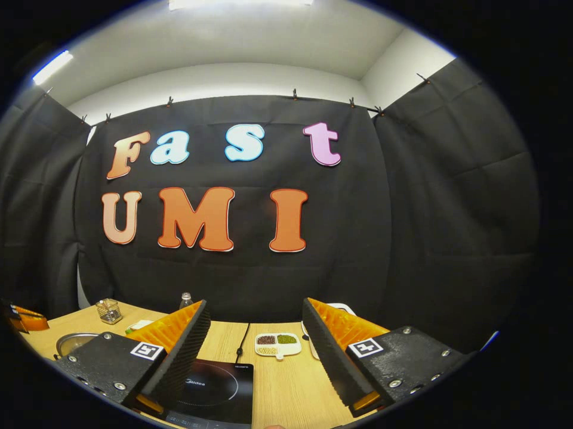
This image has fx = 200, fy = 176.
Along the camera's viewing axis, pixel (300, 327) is 66.2 cm out.
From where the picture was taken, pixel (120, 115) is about 77.7 cm away.
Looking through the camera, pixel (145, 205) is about 74.9 cm away.
